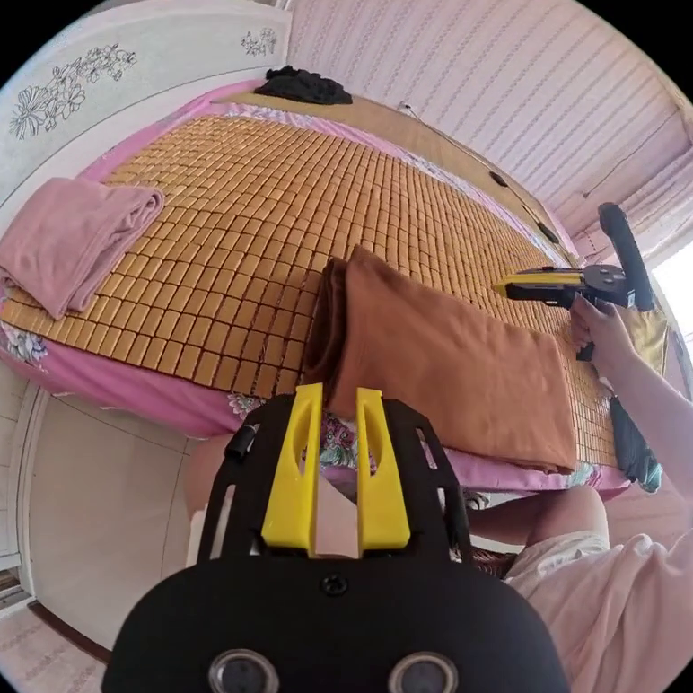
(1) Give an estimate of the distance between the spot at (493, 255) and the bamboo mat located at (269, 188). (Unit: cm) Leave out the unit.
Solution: 65.8
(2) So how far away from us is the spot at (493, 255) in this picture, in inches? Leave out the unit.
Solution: 27.6
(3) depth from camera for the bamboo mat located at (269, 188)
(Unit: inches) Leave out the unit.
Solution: 19.5
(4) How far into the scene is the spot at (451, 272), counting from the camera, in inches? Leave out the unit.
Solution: 22.1
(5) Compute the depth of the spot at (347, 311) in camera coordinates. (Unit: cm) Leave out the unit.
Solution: 34.8
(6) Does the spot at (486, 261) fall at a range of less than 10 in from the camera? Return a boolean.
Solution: false
